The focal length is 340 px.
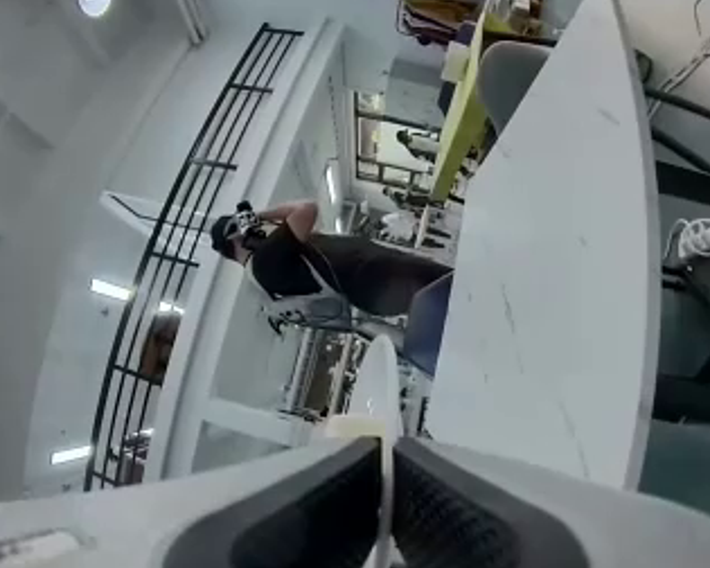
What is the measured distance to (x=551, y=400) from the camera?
1.003 feet

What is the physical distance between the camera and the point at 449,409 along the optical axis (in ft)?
2.15

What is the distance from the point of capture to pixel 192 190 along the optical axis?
3.84 metres

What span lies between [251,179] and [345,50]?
2827mm

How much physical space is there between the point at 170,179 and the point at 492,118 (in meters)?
4.13

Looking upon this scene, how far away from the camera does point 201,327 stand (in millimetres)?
3256

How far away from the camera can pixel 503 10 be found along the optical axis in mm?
2605

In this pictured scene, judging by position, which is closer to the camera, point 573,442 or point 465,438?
point 573,442

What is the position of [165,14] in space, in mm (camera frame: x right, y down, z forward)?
(-3106, -4199, 4215)

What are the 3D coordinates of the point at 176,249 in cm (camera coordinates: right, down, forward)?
(-201.0, -37.9, 364.6)

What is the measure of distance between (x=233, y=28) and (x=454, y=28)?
11.581 feet

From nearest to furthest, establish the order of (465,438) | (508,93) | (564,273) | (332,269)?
(564,273) < (465,438) < (508,93) < (332,269)

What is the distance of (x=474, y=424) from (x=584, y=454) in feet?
0.93

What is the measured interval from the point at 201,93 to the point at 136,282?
275.9 cm

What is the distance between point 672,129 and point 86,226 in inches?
223.82

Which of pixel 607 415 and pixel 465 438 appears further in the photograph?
pixel 465 438

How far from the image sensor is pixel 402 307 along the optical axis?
1439 millimetres

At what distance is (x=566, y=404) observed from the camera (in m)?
0.28

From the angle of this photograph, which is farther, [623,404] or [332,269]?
[332,269]

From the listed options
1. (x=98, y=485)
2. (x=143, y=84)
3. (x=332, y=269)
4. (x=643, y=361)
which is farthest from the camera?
(x=143, y=84)

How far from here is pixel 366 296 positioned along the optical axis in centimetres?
144.0

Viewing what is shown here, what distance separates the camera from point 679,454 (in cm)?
65.7

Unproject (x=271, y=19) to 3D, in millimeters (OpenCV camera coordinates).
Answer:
(-1344, -3976, 4323)
